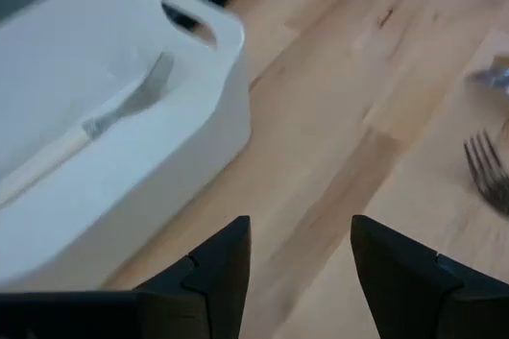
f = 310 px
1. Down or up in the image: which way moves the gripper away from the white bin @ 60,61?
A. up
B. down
B
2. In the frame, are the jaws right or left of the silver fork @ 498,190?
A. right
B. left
B
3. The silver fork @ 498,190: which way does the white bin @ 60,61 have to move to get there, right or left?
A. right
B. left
A
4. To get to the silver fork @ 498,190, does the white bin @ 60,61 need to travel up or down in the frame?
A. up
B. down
B
